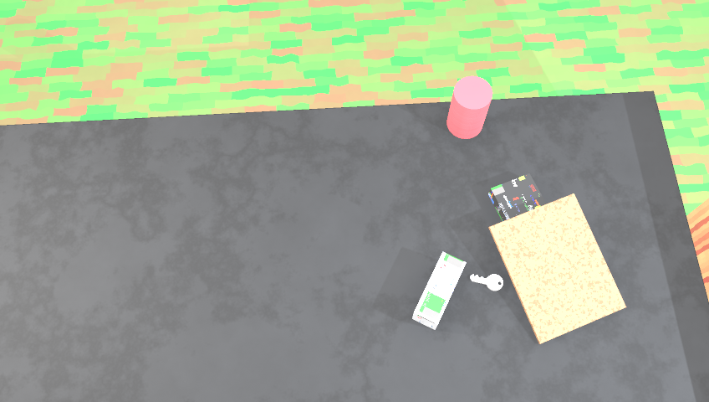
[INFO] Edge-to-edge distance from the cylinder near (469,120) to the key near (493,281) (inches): 6.7 in
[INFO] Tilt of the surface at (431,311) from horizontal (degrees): 0 degrees
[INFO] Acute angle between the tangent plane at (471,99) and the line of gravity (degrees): 90 degrees
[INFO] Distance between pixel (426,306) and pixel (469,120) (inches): 8.8 in
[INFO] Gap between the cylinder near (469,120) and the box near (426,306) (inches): 6.2 in
